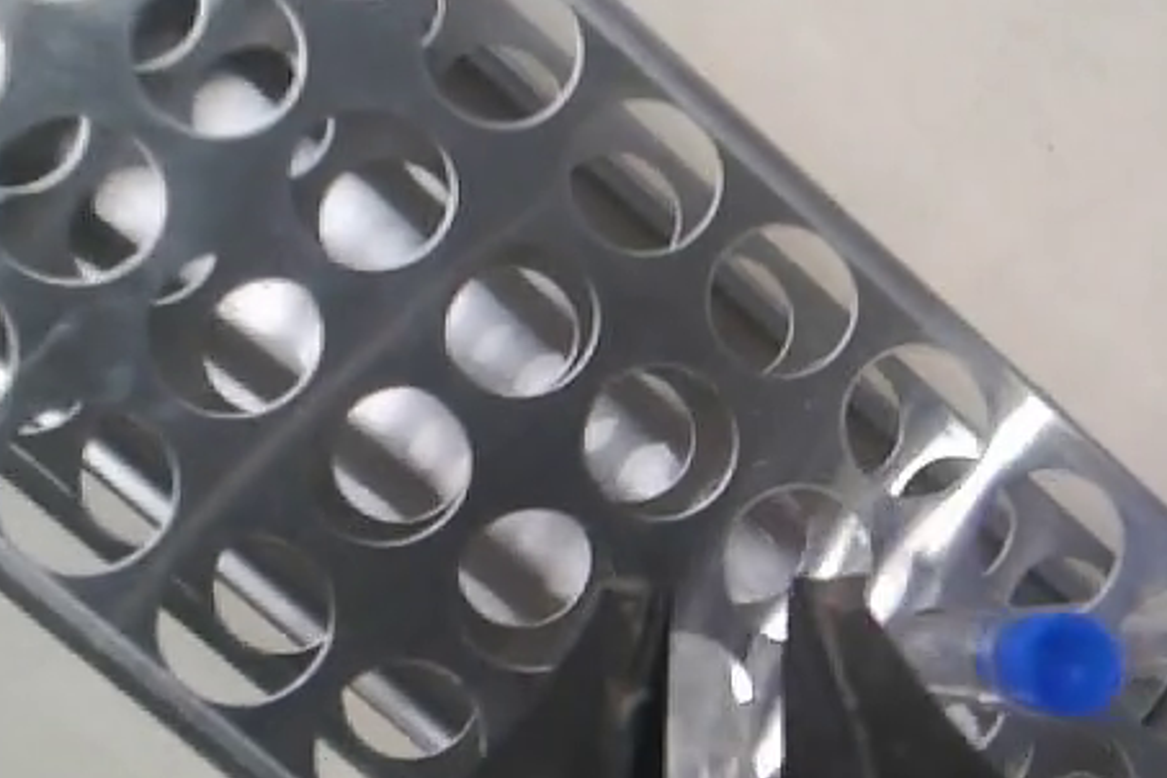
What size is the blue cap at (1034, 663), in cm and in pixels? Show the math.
Actual span ≈ 1.7 cm
Endpoints: (982, 663), (1124, 663)
Span in pixels = 1124 - 982 = 142 px
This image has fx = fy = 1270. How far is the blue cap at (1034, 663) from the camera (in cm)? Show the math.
Depth = focal length * actual span / span in pixels = 1270 * 1.7 / 142 = 15.2 cm
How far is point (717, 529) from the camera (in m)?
0.175
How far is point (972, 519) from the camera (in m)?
0.180
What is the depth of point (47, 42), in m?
0.163
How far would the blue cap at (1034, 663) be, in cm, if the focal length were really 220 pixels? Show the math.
Depth = focal length * actual span / span in pixels = 220 * 1.7 / 142 = 2.6 cm
